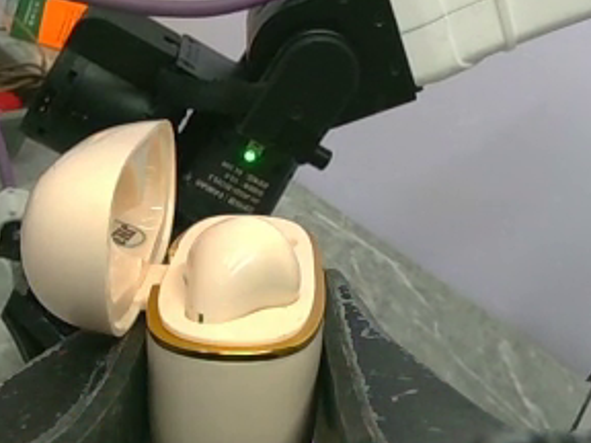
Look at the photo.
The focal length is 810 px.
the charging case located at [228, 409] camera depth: 0.094 m
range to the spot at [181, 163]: 0.355 m
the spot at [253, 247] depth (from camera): 0.100 m
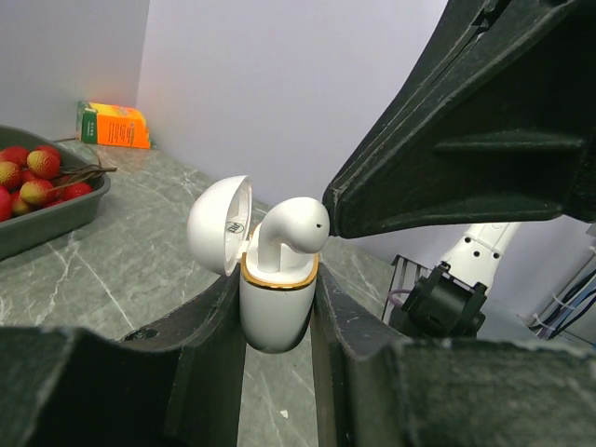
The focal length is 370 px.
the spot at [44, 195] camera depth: 0.477 m
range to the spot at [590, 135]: 0.104 m
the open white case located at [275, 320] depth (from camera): 0.103 m
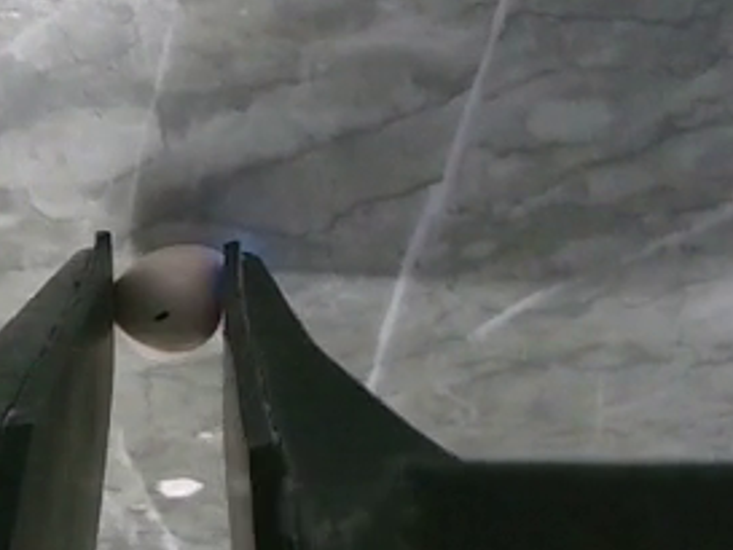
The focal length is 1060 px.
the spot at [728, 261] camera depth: 0.151 m
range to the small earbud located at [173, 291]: 0.147 m
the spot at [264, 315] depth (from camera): 0.115 m
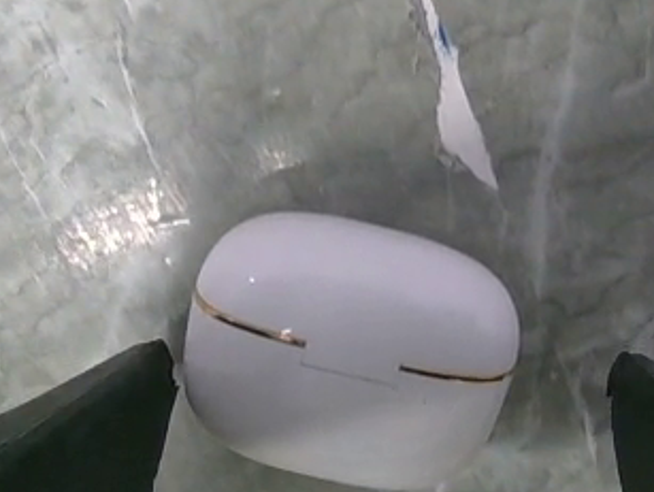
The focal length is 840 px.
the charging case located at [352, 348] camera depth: 0.128 m
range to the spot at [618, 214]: 0.138 m
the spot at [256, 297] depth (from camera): 0.129 m
